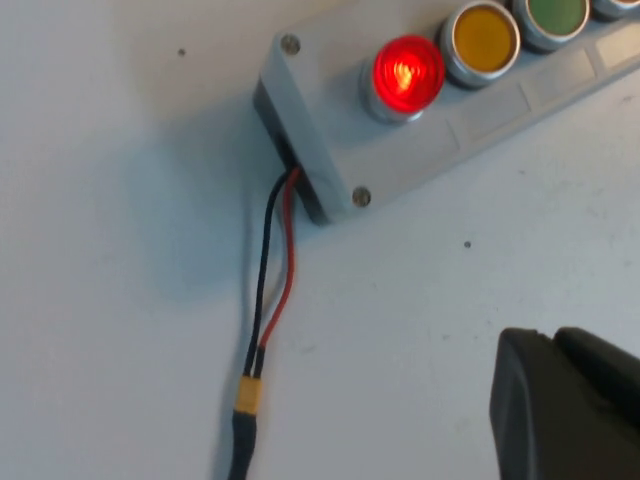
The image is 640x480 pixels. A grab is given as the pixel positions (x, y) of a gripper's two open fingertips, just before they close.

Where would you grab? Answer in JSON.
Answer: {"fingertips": [[349, 34], [440, 135]]}

